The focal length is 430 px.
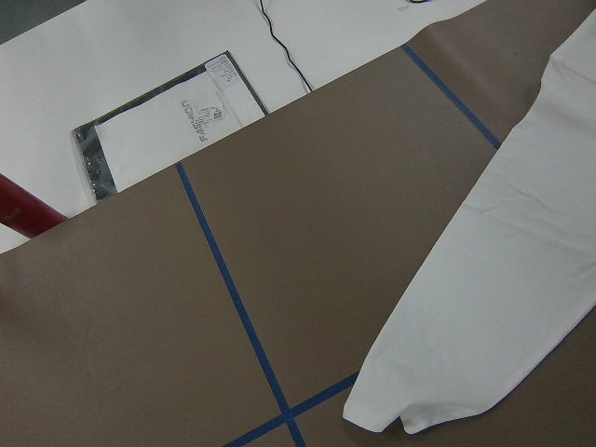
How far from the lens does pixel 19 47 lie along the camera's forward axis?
40.90 inches

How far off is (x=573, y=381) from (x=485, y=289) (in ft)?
0.409

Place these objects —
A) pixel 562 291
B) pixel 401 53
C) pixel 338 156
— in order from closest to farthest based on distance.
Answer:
pixel 562 291, pixel 338 156, pixel 401 53

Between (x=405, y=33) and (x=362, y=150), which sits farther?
(x=405, y=33)

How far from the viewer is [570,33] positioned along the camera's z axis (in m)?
0.637

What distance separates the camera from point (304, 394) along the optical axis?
49.1 cm

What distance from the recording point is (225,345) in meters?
0.531

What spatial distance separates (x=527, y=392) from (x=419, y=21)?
0.691 meters

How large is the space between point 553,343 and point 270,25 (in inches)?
30.74

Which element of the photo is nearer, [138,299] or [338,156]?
[138,299]

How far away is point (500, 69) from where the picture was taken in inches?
24.85

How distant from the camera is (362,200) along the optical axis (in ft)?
1.906

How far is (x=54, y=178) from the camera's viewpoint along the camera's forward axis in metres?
0.834

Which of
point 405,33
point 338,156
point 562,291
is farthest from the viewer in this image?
point 405,33

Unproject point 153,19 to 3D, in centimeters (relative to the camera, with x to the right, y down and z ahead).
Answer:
(-33.3, -47.5, 99.1)

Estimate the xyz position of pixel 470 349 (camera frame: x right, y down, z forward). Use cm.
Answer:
(19.0, 13.7, 47.8)

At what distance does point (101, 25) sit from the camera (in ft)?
3.336

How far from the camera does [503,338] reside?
47.7 cm

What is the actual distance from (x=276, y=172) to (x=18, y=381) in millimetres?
438

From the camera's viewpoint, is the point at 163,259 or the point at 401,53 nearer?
the point at 163,259

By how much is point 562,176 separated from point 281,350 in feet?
1.350

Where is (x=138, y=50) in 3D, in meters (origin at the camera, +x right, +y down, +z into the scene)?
(-0.353, -0.387, 0.953)

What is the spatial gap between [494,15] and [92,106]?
0.775 m
